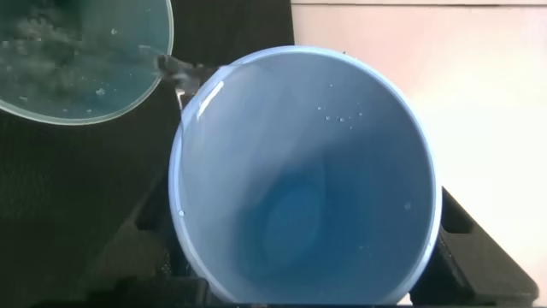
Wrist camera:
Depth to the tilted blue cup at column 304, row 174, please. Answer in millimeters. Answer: 126 millimeters
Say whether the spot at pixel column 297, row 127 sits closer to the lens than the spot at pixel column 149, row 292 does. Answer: No
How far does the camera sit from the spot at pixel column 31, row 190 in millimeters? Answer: 176 millimeters
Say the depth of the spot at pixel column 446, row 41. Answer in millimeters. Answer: 291 millimeters
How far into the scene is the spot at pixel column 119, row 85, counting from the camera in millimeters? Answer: 122 millimeters
